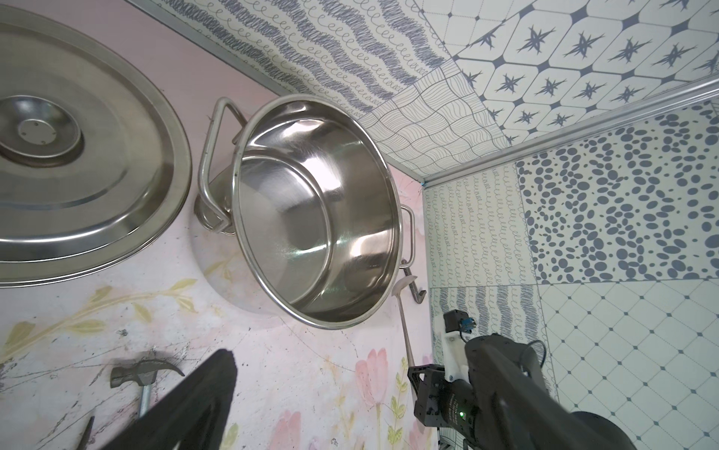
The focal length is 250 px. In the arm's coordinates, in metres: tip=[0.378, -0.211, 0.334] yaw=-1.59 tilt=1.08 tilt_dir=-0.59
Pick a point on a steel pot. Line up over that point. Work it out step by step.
Steel pot: pixel (303, 197)
Where the gripper would land: (170, 336)
Error right in the image ≈ 0.160 m
Error up in the image ≈ 0.221 m
Image right, in the arm's axes = (cos(yaw), sin(yaw)) = (cos(-1.59), sin(-1.59)) = (-0.019, -1.000)
Image up, in the arm's axes = (-sin(yaw), cos(yaw)) = (1.000, -0.019)
Move = error right · image right + error up · image up = 0.160 · (-0.019, -1.000) + 0.221 · (1.000, -0.019) = (0.218, -0.164) m
Target = tip + move = (0.378, -0.211) + (0.218, -0.164) = (0.596, -0.375) m
Distance to move = √(0.218² + (-0.164)²) = 0.273 m
Lined up already (within 0.02 m)? 0.273 ≥ 0.02, so no
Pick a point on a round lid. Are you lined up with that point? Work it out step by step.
Round lid: pixel (96, 164)
Where the gripper would land: (170, 336)
Error right in the image ≈ -0.109 m
Error up in the image ≈ 0.163 m
Image right, in the arm's axes = (cos(yaw), sin(yaw)) = (cos(-1.59), sin(-1.59)) = (-0.019, -1.000)
Image up, in the arm's axes = (-sin(yaw), cos(yaw)) = (1.000, -0.019)
Move = error right · image right + error up · image up = -0.109 · (-0.019, -1.000) + 0.163 · (1.000, -0.019) = (0.165, 0.106) m
Target = tip + move = (0.378, -0.211) + (0.165, 0.106) = (0.543, -0.105) m
Distance to move = √(0.165² + 0.106²) = 0.196 m
Lined up (within 0.02 m)? 0.196 ≥ 0.02, so no
